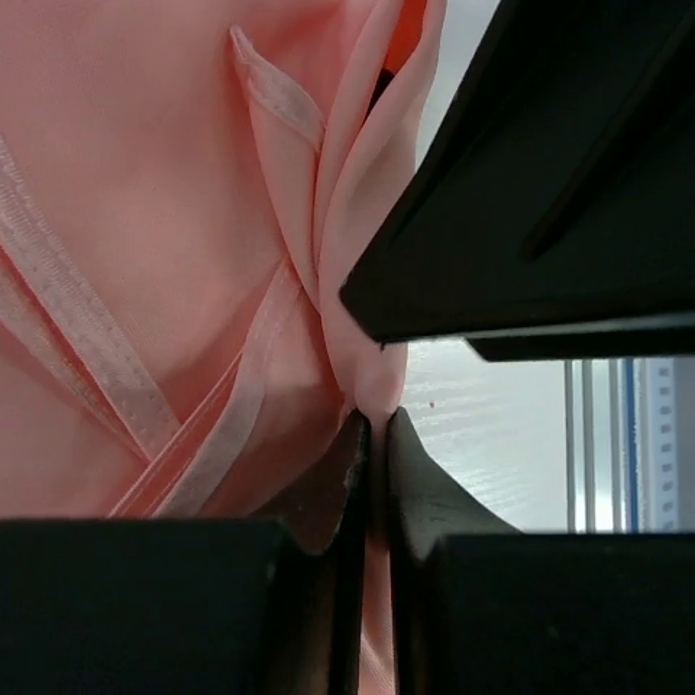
1. Relative to where the hand is now, is the pink fabric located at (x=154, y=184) left or right?
left
2. Advance the TCP 1 centimeter along its approach direction: would it remain short of the pink fabric? Write 1 for yes and 0 for no.
1
